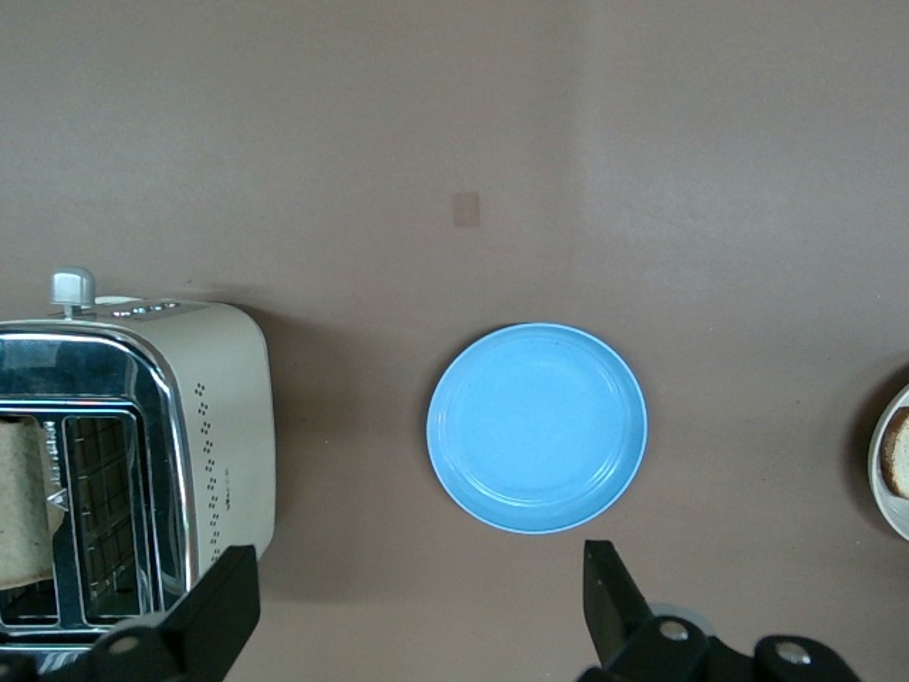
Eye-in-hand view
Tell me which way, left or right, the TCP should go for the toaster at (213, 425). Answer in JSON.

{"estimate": "left"}

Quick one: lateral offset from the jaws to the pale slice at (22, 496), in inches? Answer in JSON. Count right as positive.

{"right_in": -10.1}

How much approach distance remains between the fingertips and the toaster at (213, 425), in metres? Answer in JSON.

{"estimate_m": 0.209}

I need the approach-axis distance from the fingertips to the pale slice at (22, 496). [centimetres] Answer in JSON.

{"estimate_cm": 16.6}

